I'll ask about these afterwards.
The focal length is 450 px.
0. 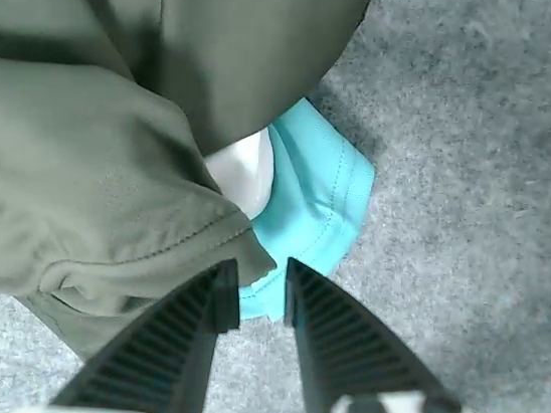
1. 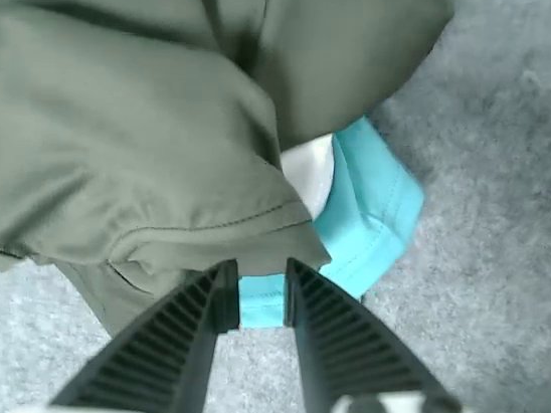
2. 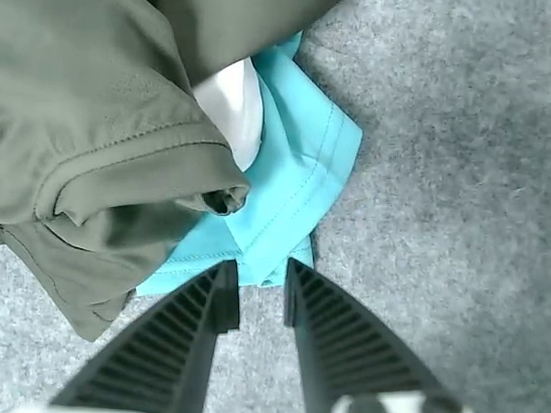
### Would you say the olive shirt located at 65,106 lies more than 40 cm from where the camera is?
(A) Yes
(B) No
B

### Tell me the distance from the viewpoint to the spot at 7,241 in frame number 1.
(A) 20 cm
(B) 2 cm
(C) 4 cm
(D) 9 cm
A

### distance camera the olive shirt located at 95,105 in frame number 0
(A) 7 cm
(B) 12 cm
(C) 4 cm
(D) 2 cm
B

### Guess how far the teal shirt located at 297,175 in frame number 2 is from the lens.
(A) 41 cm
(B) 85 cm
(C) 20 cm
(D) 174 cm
C

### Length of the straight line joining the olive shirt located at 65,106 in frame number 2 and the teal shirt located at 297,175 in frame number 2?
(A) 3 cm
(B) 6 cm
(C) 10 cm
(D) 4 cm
C

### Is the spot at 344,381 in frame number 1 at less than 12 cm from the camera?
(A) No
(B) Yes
B

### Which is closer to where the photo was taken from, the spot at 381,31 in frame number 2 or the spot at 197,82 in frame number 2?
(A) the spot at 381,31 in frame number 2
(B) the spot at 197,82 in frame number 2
B

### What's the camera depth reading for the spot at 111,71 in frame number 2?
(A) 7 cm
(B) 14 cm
B

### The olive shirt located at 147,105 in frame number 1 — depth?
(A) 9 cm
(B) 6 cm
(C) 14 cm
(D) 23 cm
C

